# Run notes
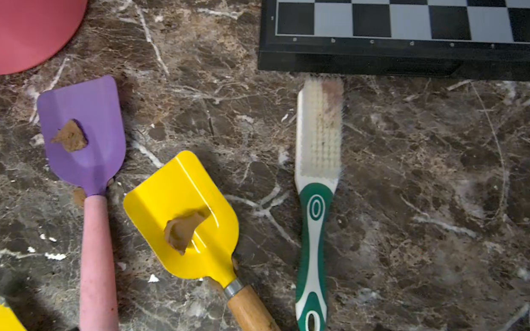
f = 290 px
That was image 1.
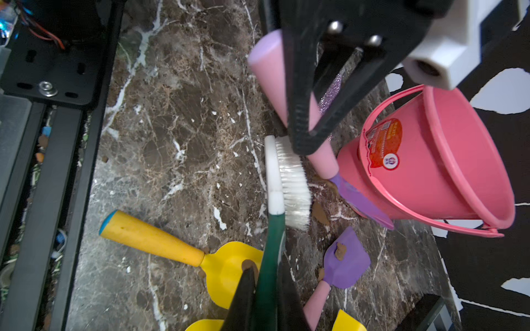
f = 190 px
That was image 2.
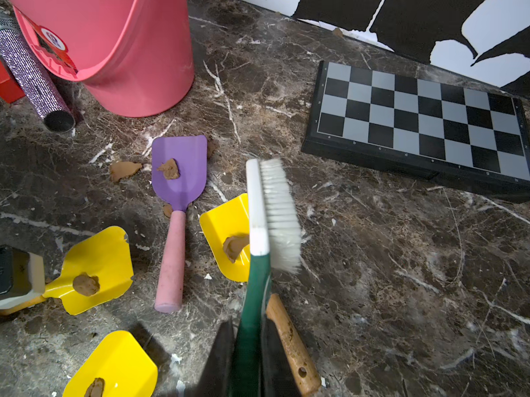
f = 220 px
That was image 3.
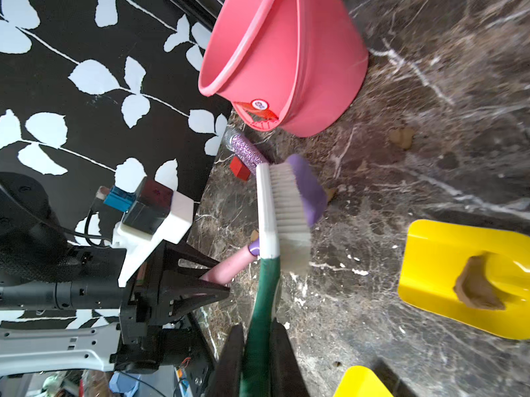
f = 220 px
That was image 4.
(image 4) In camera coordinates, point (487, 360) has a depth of 163 mm.
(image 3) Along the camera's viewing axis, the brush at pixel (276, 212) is 130 mm out.
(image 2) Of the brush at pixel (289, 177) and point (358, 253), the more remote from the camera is point (358, 253).
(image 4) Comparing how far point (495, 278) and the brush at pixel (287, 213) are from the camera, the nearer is the brush at pixel (287, 213).
